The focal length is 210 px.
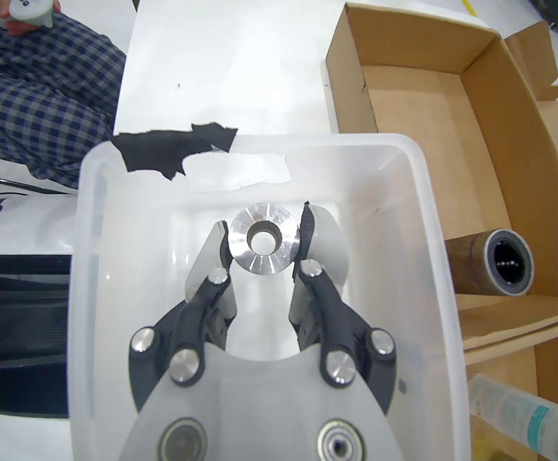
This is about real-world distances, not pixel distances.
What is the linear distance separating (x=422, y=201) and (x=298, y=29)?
299mm

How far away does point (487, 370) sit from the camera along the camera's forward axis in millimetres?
185

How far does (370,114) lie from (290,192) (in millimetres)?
93

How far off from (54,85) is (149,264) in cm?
45.7

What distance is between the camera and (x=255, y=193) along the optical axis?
7.37 inches

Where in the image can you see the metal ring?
(279,253)

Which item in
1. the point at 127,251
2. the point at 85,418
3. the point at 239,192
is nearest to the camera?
the point at 85,418

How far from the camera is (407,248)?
12.8cm

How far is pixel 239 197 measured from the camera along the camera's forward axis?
7.58 inches

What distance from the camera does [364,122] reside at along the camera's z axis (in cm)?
17.7

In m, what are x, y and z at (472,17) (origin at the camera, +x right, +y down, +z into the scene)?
(0.365, -0.371, 0.316)

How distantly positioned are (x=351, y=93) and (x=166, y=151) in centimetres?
17.9

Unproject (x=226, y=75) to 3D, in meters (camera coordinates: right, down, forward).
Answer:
(-0.055, -0.176, 0.246)

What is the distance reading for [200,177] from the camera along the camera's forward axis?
14.7 centimetres

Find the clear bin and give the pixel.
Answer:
[418, 174]

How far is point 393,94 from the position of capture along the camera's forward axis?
0.825 feet

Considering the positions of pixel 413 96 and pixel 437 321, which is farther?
pixel 413 96

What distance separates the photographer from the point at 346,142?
123 mm

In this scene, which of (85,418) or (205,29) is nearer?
(85,418)
